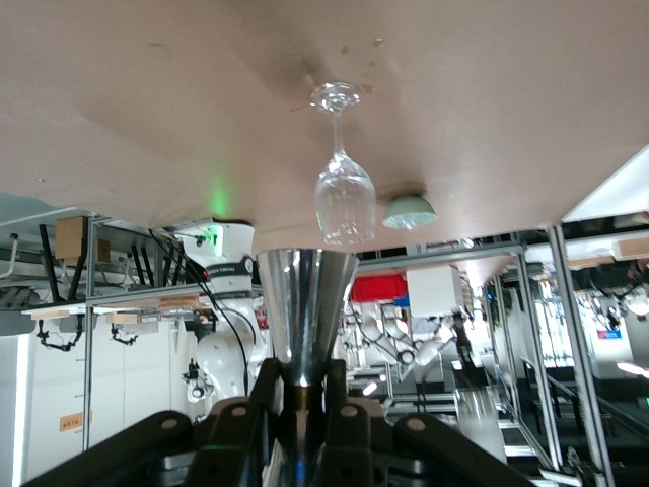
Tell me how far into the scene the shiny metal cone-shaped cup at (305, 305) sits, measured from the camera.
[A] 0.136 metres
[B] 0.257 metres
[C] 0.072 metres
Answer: [A]
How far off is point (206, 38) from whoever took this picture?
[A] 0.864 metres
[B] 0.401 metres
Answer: [B]
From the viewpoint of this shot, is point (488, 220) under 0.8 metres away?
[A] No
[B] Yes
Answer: [A]
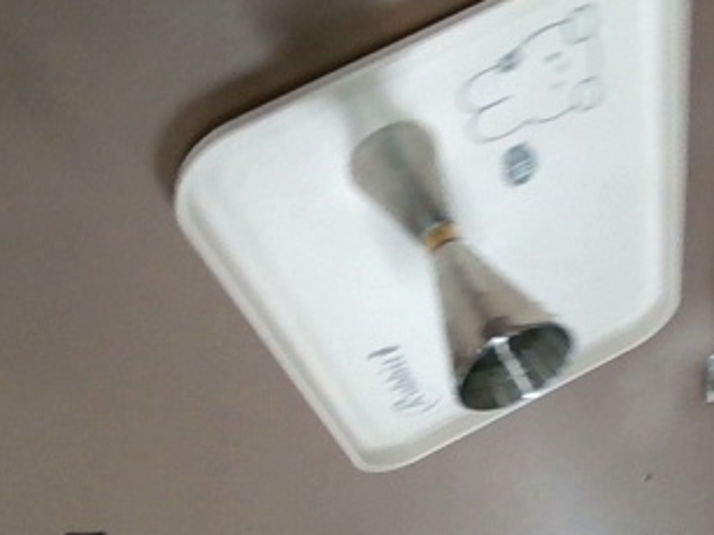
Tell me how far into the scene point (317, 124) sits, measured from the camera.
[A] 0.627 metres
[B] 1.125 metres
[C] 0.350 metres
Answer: [C]
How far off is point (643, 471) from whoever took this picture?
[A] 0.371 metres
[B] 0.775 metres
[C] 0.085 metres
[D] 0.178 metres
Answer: [B]
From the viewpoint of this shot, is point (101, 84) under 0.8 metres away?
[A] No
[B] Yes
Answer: [B]
